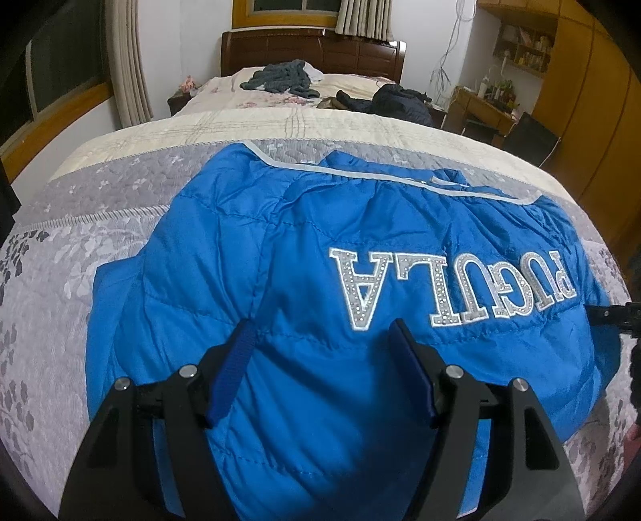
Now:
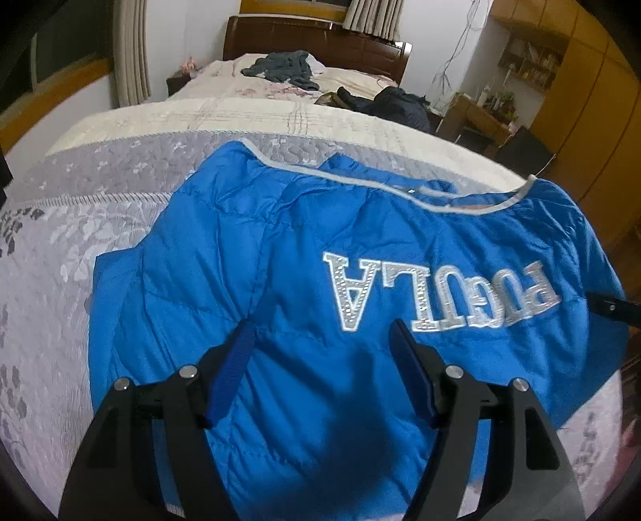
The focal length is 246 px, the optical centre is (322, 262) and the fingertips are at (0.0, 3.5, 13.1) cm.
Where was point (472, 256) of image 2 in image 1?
[494, 239]
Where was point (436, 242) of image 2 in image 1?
[452, 230]
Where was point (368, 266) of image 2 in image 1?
[379, 259]
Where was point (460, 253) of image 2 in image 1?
[481, 238]
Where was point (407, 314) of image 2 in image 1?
[425, 308]
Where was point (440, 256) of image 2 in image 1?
[457, 244]
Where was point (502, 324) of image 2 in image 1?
[532, 310]
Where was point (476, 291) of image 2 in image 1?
[501, 277]
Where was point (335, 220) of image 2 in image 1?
[341, 215]
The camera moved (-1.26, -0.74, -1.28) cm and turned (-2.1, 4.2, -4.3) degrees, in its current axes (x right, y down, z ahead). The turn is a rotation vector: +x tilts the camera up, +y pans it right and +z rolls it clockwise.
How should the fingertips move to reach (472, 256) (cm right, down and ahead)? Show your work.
Match in image 1: (494, 239)
Lens distortion: noticeable, but triangulation still works here
Without the rotation = (494, 239) rotated by (2.1, -4.2, 4.3) degrees = (470, 243)
Shift in y = 243 − 256 = -13 px
Pixels from centre = 243 − 262 = -19 px
Depth = (focal length × move down − pixels from centre × move ahead) ÷ shift = (246 × (-0.74) − (-19) × (-1.28)) ÷ (-13) = (-182.04 − 24.32) ÷ (-13) = -206.36 ÷ (-13) = 15.9 cm
Right of the camera ≈ 11.2 cm
Down from the camera ≈ -0.5 cm
Offset = (right, down, depth) − fingertips = (11.2, -0.5, 15.9) − (0.0, 3.5, 13.1) = (11.2, -4.0, 2.8) cm
Between the fingers? no
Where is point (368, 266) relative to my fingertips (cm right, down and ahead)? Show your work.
Match in image 1: (379, 259)
Lens distortion: small
Without the rotation = (379, 259) rotated by (2.1, -4.2, 4.3) degrees = (361, 254)
Shift in y = 254 − 266 = -12 px
Pixels from centre = 254 − 262 = -8 px
Depth = (focal length × move down − pixels from centre × move ahead) ÷ shift = (246 × (-0.74) − (-8) × (-1.28)) ÷ (-12) = (-182.04 − 10.24) ÷ (-12) = -192.28 ÷ (-12) = 16.0 cm
Right of the camera = (x − centre x) × depth ÷ focal length = (368 − 322) × 16.0 ÷ 246 = 3.0 cm
Down from the camera = (y − centre y) × depth ÷ focal length = (266 − 262) × 16.0 ÷ 246 = 0.3 cm
Offset = (right, down, depth) − fingertips = (3.0, 0.3, 16.0) − (0.0, 3.5, 13.1) = (3.0, -3.2, 2.9) cm
Between the fingers? no
